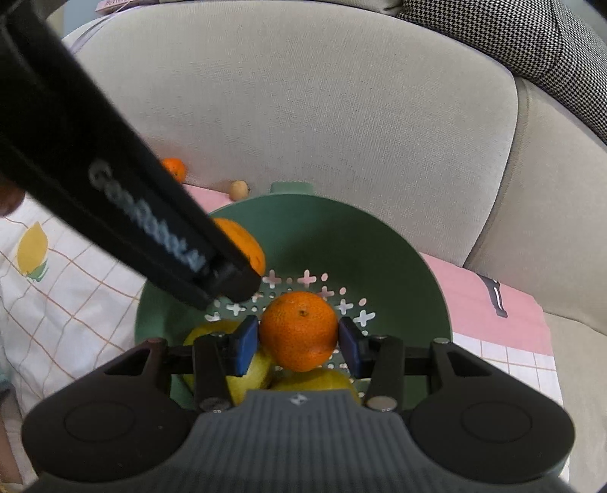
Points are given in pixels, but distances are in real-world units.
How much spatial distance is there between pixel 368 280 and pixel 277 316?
4.58 inches

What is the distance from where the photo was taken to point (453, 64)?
9.88 inches

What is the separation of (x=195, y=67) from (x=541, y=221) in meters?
0.51

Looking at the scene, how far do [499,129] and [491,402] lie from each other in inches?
13.61

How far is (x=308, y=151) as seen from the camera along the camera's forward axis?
0.32m

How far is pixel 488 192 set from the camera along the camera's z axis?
292mm

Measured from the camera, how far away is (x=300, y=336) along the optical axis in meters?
0.13

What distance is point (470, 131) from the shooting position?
0.889 ft

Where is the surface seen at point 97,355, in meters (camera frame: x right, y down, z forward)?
(-0.168, 0.083, 0.180)

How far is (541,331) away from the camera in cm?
25.6

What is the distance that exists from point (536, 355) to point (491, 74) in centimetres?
34.7

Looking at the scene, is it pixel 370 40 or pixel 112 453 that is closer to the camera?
pixel 112 453

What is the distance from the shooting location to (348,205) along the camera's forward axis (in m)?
0.21

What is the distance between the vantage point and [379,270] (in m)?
0.22

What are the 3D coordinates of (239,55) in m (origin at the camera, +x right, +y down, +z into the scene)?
(-0.078, -0.250, 0.288)

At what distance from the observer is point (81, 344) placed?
182mm

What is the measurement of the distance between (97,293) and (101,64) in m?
0.41

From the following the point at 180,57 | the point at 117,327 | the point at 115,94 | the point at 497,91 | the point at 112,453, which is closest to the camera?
the point at 112,453

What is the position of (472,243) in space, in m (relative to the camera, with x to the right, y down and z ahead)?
(0.223, -0.015, 0.326)

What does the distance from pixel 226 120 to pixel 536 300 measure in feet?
1.67

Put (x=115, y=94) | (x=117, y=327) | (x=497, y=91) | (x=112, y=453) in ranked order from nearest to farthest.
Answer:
(x=112, y=453) < (x=117, y=327) < (x=497, y=91) < (x=115, y=94)

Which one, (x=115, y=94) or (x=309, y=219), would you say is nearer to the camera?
(x=309, y=219)

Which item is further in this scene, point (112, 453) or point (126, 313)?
point (126, 313)
